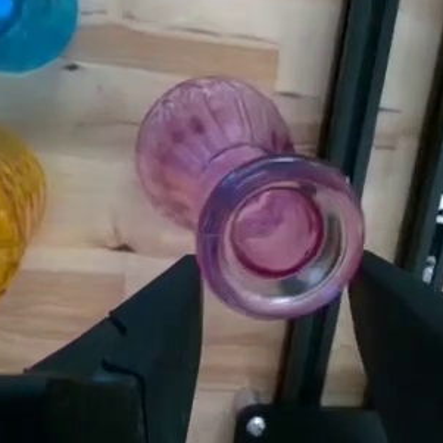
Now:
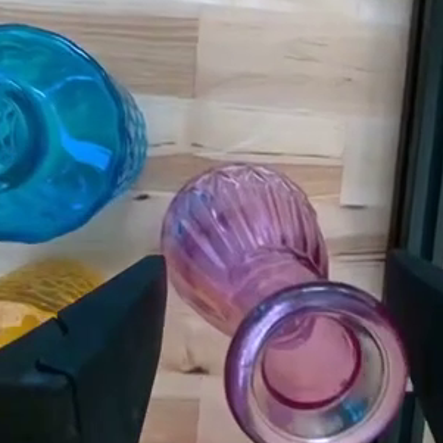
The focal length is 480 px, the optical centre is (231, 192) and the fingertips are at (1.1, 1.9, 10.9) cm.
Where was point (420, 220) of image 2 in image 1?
[348, 116]
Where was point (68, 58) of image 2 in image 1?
out of view
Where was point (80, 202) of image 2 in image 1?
out of view
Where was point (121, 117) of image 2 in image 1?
out of view
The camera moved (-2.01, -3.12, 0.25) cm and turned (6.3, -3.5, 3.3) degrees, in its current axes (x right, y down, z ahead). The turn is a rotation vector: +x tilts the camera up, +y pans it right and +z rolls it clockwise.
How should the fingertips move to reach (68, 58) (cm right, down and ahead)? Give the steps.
Match in image 1: out of view, so can't triangulate
Depth by eye ≈ 13.4 cm
Right of the camera = (x - centre x) · depth / focal length = (68 - 231) · 13.4 / 480 = -4.6 cm
Down from the camera = (y - centre y) · depth / focal length = (58 - 192) · 13.4 / 480 = -3.7 cm
From the fingertips = (right, down, depth) - fingertips = (-4.6, -3.7, 13.4) - (1.1, 1.9, 10.9) = (-5.7, -5.6, 2.5) cm
Would closing now pinch that exact spot? no
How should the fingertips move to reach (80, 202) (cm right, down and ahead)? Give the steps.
Match in image 1: out of view, so can't triangulate
Depth by eye ≈ 13.5 cm
Right of the camera = (x - centre x) · depth / focal length = (80 - 231) · 13.5 / 480 = -4.2 cm
Down from the camera = (y - centre y) · depth / focal length = (202 - 192) · 13.5 / 480 = 0.3 cm
From the fingertips = (right, down, depth) - fingertips = (-4.2, 0.3, 13.5) - (1.1, 1.9, 10.9) = (-5.3, -1.6, 2.6) cm
Would closing now pinch that exact spot? no
